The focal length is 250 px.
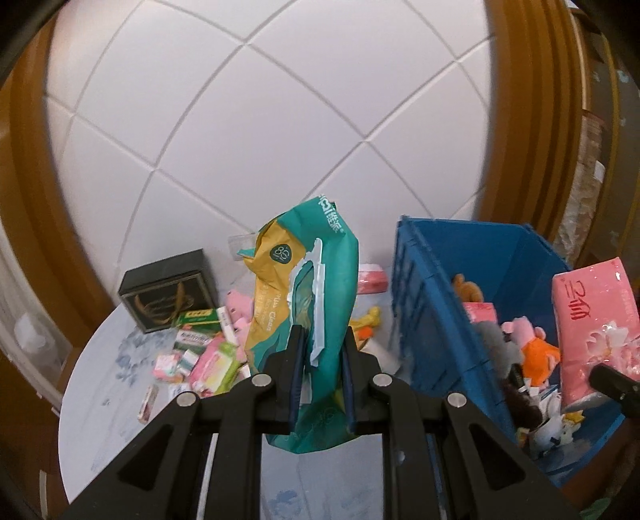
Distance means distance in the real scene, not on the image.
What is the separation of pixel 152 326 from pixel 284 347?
27.85 inches

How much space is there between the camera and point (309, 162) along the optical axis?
621 mm

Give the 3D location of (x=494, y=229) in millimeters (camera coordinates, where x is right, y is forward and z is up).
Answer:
(455, 515, 109)

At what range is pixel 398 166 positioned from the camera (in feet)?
2.14

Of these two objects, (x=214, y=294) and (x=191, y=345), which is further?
(x=214, y=294)

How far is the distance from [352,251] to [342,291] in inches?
0.82

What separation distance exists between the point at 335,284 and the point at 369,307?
2.051 feet

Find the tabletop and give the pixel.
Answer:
(104, 384)

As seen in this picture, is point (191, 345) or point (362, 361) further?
point (191, 345)

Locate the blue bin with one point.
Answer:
[423,304]

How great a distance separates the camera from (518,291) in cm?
52.4

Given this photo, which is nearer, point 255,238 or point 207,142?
point 207,142

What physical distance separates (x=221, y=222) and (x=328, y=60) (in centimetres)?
55.2

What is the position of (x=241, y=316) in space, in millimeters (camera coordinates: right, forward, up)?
(-201, 612, -119)

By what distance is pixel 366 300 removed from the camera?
73.5 cm

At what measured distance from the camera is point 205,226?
68.7cm

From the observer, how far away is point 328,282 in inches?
4.40

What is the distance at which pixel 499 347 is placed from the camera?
1.159 ft

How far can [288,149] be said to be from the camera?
1.944 feet

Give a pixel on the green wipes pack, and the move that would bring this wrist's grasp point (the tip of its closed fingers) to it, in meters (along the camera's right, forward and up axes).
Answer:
[316,296], offset (-0.001, -0.021, 0.023)
